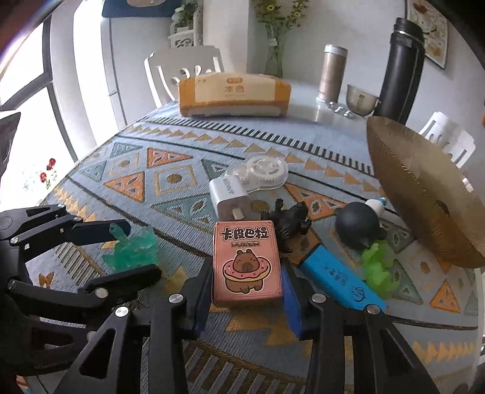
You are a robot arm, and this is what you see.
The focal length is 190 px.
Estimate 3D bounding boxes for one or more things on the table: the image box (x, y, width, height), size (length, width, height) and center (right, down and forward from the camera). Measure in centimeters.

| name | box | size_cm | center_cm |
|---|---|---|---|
| bright green toy figure | [362, 241, 37, 57] | [4.5, 3.8, 2.5] | [10.8, 5.5, 10.8] |
| black round toy | [334, 202, 53, 48] | [4.4, 2.7, 3.3] | [9.1, 2.6, 13.0] |

